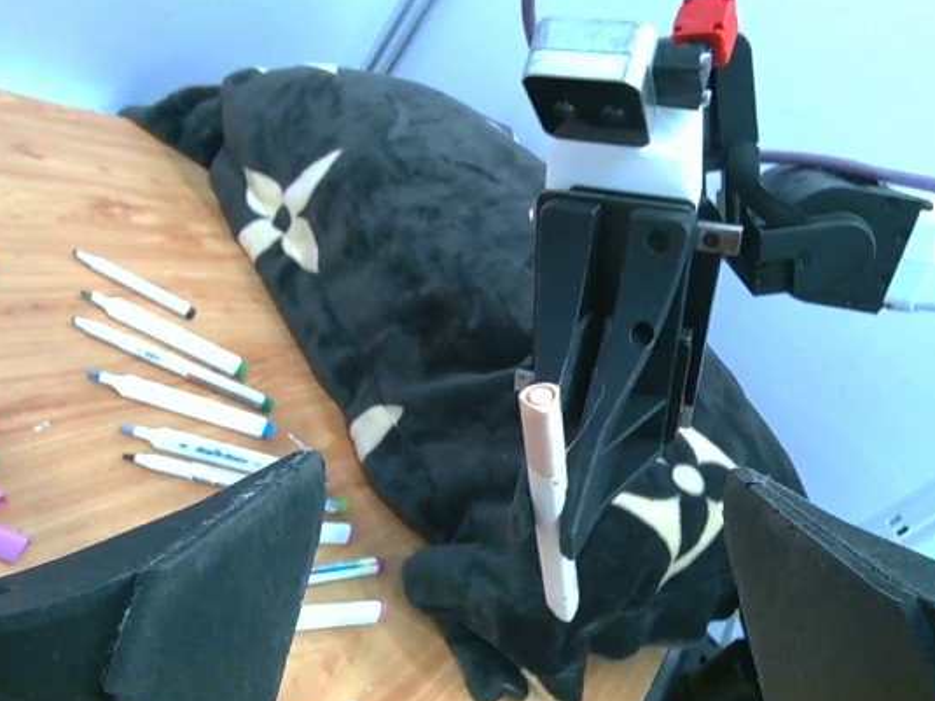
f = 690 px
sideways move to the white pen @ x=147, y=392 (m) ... left: 0.23
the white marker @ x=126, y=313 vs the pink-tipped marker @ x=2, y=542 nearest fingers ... pink-tipped marker
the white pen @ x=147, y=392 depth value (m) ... 0.41
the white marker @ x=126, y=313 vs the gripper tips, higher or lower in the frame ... higher
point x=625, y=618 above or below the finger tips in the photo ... below
